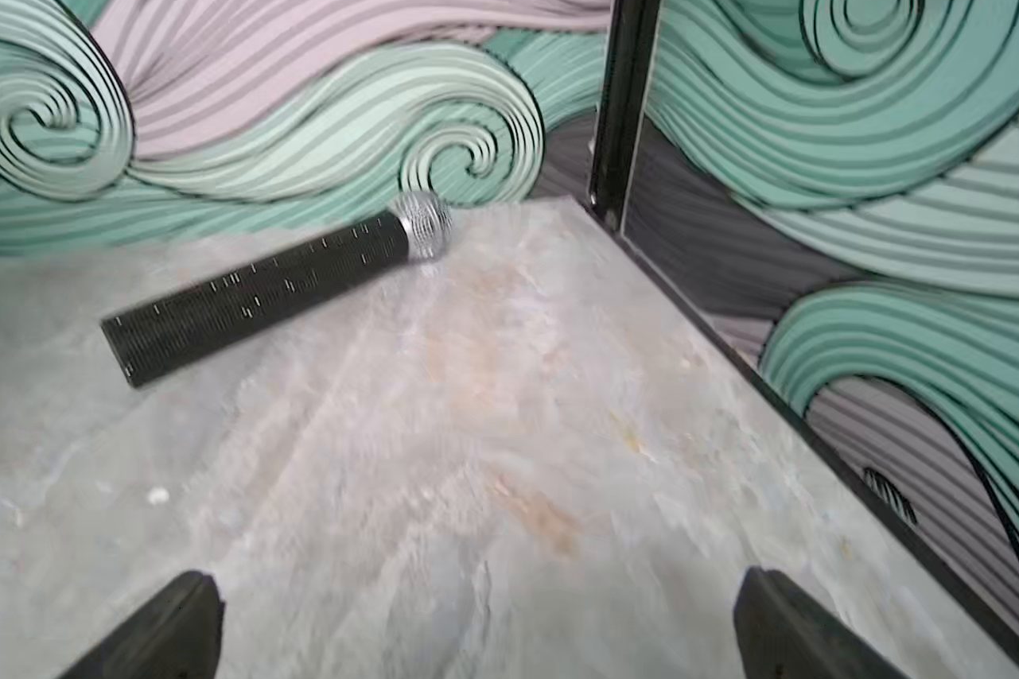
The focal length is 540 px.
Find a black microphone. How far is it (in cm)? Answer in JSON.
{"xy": [179, 327], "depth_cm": 29.6}
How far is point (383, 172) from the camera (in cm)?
49.9
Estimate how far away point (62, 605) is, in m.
0.198
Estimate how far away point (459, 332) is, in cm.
33.5
